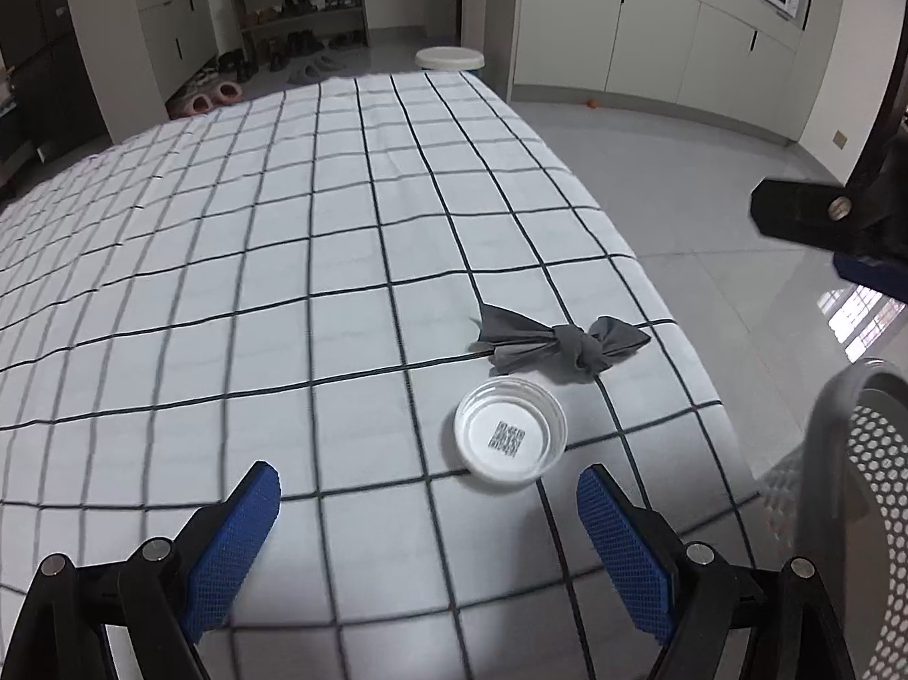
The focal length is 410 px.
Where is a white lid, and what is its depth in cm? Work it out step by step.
Position in the image: (508, 423)
Endpoints: (481, 384), (539, 476)
Span in the image = sqrt((539 - 481)^2 + (476 - 384)^2) = 109 px
True span ≈ 4.1 cm
Distance = focal length * true span / span in the image = 410 * 4.1 / 109 = 15.4 cm
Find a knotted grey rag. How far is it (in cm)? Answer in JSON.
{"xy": [520, 339], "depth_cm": 16.0}
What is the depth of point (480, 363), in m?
0.166
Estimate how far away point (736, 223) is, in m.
0.974
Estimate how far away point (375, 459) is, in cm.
14.4
